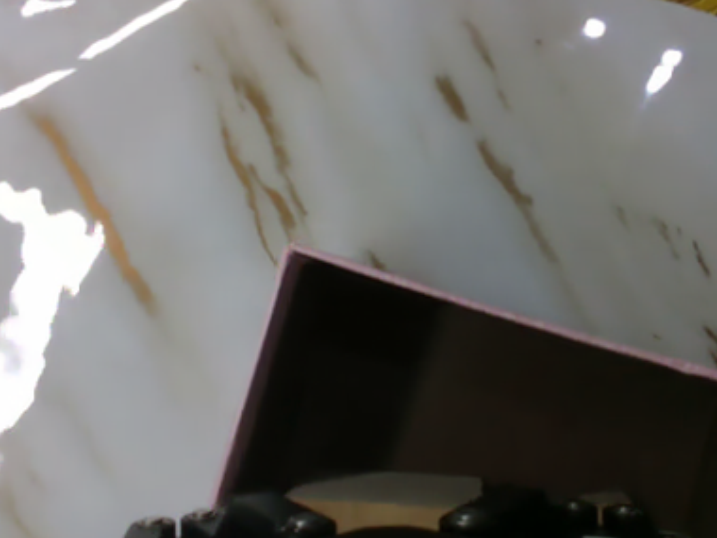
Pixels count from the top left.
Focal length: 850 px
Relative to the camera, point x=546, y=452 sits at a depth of 29.7 cm.
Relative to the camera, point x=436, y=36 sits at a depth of 31.4 cm.
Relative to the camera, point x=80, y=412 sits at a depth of 32.3 cm.
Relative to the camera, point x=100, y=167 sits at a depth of 32.8 cm.
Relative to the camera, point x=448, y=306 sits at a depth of 30.4 cm.
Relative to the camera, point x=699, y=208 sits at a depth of 29.8 cm.
